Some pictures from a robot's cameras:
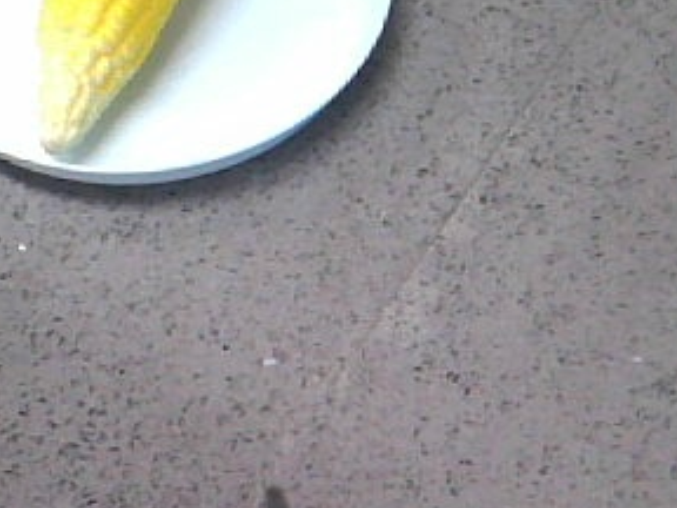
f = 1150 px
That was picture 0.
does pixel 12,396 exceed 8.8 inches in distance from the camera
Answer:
yes
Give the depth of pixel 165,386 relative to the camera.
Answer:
13.5 inches
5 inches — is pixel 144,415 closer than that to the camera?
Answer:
no
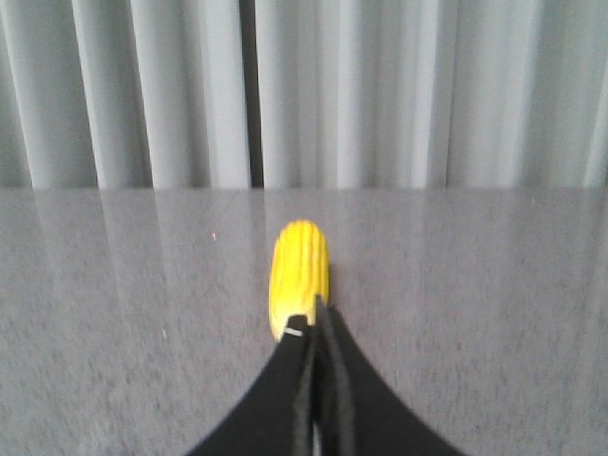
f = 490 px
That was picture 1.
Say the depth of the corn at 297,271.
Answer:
15.1 inches
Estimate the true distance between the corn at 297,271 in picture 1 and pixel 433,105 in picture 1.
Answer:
16.4 inches
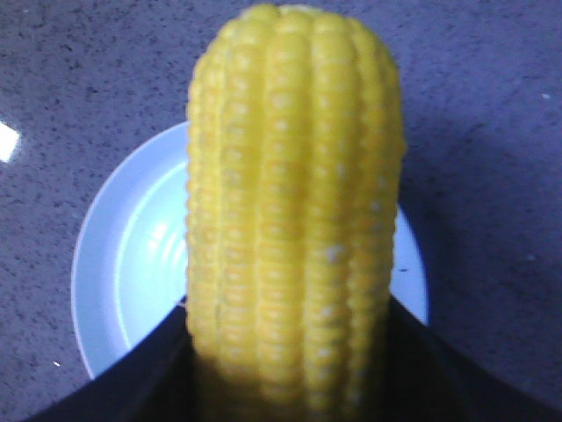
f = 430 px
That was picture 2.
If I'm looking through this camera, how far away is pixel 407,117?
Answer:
9.3 inches
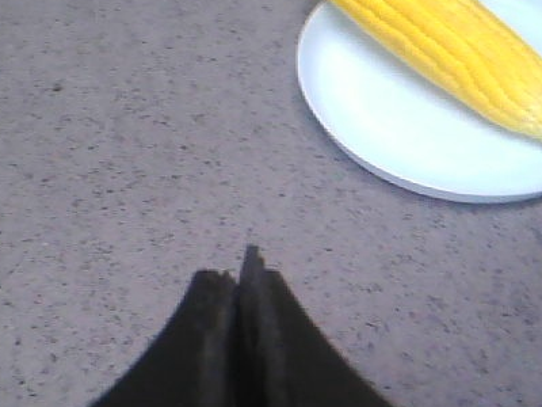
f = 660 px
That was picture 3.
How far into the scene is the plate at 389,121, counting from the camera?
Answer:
14.7 inches
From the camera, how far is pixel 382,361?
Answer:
11.8 inches
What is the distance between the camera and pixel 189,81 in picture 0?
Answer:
15.7 inches
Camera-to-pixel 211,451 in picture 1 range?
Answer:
2.6 inches
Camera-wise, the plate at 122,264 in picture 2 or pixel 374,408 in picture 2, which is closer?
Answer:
pixel 374,408 in picture 2
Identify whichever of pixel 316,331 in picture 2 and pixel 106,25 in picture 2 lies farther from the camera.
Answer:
pixel 106,25 in picture 2
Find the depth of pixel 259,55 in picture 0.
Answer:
16.0 inches
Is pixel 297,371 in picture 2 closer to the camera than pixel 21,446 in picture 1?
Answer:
yes
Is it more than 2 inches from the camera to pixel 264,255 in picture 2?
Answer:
yes
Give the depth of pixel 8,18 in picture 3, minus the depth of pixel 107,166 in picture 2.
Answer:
7.0 inches
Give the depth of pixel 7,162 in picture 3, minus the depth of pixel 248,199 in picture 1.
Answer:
-14.0 inches
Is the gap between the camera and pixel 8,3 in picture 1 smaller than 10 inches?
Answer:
no
